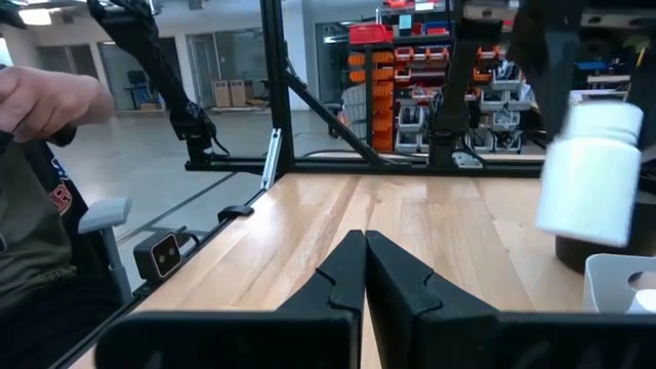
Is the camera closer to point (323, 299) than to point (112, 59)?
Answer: yep
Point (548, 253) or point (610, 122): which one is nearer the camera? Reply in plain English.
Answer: Measured from the camera, the closer of point (548, 253) and point (610, 122) is point (610, 122).
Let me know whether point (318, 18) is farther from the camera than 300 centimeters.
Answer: yep
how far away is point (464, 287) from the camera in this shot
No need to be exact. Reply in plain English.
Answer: Point (464, 287) sits 37 centimeters from the camera.
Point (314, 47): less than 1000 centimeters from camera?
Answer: yep
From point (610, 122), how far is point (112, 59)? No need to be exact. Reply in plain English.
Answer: Going straight from point (610, 122) to point (112, 59) covers 553 centimeters.
